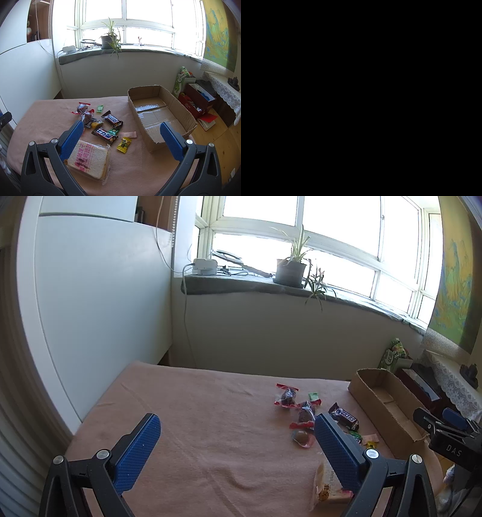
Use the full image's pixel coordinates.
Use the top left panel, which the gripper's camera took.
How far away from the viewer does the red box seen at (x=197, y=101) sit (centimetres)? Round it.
60 centimetres
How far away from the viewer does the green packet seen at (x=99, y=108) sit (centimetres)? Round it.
37 centimetres
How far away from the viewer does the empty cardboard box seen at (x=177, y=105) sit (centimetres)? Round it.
30 centimetres
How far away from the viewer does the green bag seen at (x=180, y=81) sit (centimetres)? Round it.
78 centimetres
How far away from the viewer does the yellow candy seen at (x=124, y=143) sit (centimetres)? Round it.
24 centimetres
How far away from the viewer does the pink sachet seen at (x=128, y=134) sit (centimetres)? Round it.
27 centimetres
